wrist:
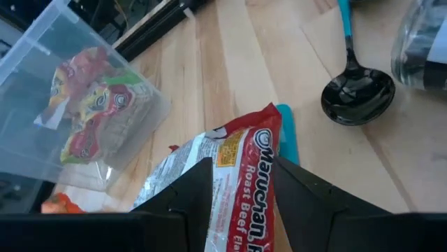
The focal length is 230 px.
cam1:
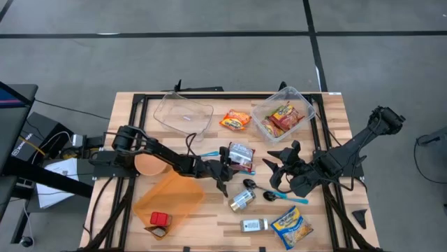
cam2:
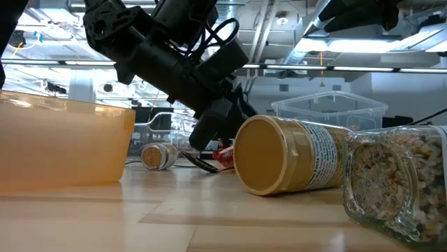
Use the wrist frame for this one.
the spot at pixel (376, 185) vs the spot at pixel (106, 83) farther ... spot at pixel (106, 83)
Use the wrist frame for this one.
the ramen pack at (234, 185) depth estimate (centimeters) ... 13.2
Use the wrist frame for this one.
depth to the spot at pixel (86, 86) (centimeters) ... 22.2
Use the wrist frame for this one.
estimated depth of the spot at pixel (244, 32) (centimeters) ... 27.9
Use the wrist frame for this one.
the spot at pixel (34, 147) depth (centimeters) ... 21.2
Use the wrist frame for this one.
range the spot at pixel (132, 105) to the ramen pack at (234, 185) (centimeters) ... 18.7
